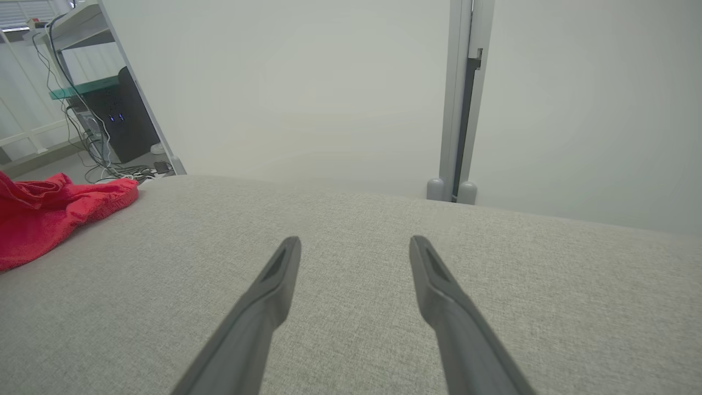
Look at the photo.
Q1. Of the garment at (49, 211) and the metal post at (464, 99), which one is farther from the camera? Answer in a sentence.
A1. Between the metal post at (464, 99) and the garment at (49, 211), the greater distance from the camera belongs to the metal post.

Q2. depth of pixel (57, 184)
In metres, please. Answer in a sentence.
A2. Pixel (57, 184) has a depth from the camera of 0.397 m.

Q3. If I'm looking through this camera, how far away is pixel (279, 371)? In metres, please. Answer in a sentence.
A3. Relative to the camera, pixel (279, 371) sits at a depth of 0.173 m.

Q4. What depth does the camera see pixel (579, 245) at? In metres, please. Answer in a sentence.
A4. In camera coordinates, pixel (579, 245) has a depth of 0.251 m.

Q5. Checking: how far is pixel (279, 371) from the metal post at (464, 99)? In metres, please. Answer in a sentence.
A5. Taking depth into account, pixel (279, 371) and the metal post at (464, 99) are 0.576 m apart.

Q6. Estimate, in the real 3D scene, the distance from pixel (588, 158) to the garment at (49, 211). In metres, please. Answer in a sentence.
A6. The garment at (49, 211) lies at a distance from pixel (588, 158) of about 0.901 m.

